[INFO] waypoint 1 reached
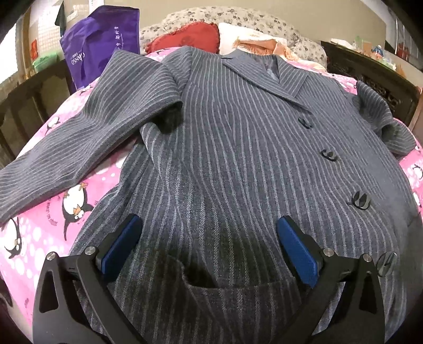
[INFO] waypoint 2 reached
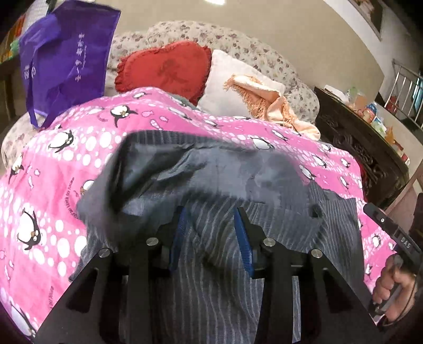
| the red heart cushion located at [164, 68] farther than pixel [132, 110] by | 34.2 cm |
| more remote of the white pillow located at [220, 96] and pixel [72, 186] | the white pillow located at [220, 96] |
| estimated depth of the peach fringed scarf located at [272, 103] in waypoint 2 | 58.7 cm |
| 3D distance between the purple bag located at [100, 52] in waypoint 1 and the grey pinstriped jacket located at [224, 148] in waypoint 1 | 65.6 cm |
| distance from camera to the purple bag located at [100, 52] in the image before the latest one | 38.4 cm |
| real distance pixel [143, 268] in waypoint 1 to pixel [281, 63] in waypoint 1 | 39.9 cm |
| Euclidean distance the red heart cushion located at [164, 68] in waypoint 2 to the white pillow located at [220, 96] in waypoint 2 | 27.0 cm |
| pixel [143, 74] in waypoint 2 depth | 54.5 cm |
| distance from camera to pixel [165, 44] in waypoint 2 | 59.9 cm |
